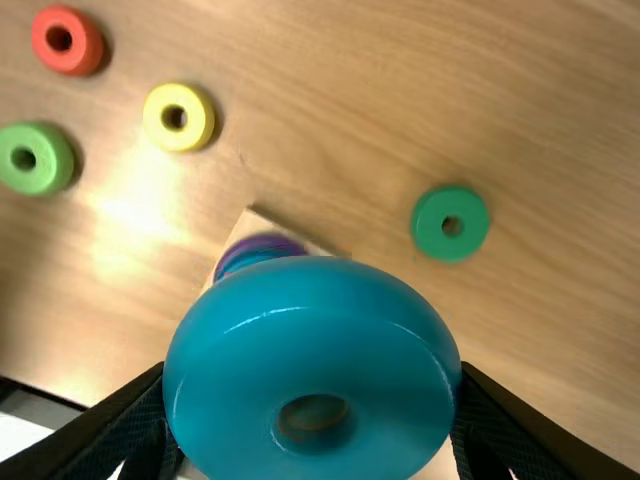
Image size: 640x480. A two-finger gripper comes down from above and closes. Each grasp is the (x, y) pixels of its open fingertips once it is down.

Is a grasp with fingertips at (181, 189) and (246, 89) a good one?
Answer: No

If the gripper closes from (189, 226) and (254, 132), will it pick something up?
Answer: No

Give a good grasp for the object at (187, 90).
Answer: [[177, 165], [189, 70]]

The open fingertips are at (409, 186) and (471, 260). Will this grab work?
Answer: Yes

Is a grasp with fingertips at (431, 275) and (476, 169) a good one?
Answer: Yes

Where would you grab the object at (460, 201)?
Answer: [[418, 263], [472, 176]]

